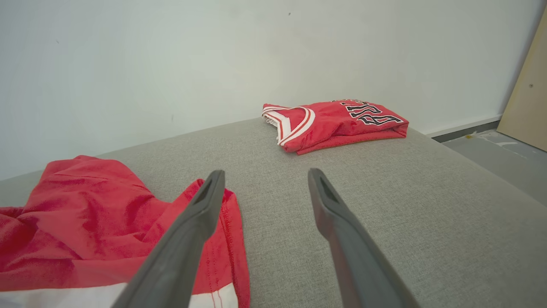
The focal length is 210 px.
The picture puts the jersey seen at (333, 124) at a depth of 12.3in.
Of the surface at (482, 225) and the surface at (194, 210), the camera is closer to the surface at (194, 210).
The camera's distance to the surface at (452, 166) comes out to 10.2in.
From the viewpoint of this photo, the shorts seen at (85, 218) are 7.6in away.
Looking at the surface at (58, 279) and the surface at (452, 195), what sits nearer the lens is the surface at (58, 279).
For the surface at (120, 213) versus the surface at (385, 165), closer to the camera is the surface at (120, 213).
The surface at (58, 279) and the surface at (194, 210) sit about 7.8in from each other.
